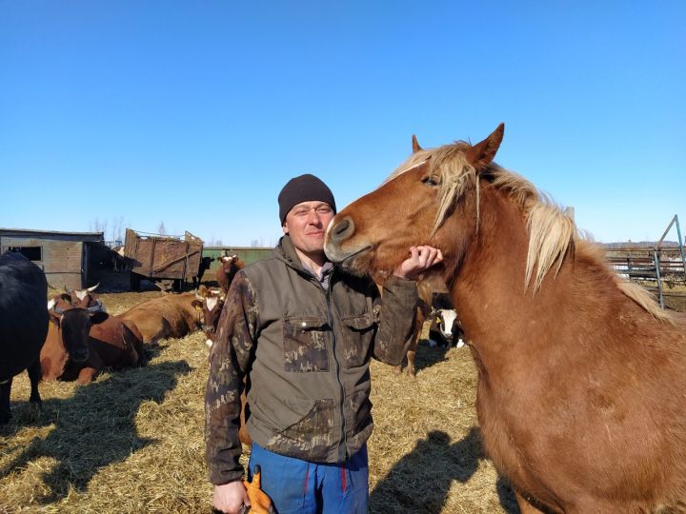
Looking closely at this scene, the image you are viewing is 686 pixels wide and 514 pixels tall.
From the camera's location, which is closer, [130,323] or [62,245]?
[130,323]

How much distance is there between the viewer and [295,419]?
1994mm

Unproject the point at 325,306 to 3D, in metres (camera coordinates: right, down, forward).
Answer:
(-0.09, 0.26, 2.20)

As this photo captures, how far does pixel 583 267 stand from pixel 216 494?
217 centimetres

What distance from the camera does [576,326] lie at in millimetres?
2035

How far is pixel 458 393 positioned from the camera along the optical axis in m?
7.25

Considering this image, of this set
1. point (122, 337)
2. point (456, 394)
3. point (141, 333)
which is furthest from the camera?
point (141, 333)

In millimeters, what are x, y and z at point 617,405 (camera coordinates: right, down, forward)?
(1249, 678, 1889)

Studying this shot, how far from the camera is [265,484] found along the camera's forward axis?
205 cm

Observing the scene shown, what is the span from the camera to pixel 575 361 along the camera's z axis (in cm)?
198

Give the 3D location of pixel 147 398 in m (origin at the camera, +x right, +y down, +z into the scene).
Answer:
(-3.21, 2.32, 6.82)

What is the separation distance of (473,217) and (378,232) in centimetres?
50

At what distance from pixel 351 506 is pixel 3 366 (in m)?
4.73

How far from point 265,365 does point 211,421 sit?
0.36 m

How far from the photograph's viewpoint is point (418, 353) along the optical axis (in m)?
10.5

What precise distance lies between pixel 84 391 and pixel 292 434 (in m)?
6.75

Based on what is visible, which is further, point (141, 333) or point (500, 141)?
point (141, 333)

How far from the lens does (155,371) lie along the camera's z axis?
8.41 meters

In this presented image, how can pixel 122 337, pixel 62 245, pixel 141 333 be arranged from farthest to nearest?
pixel 62 245 → pixel 141 333 → pixel 122 337

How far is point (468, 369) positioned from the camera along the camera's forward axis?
8.74 metres

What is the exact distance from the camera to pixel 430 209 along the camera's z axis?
6.86ft

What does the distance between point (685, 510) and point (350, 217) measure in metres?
2.02

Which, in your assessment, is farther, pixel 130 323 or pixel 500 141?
pixel 130 323
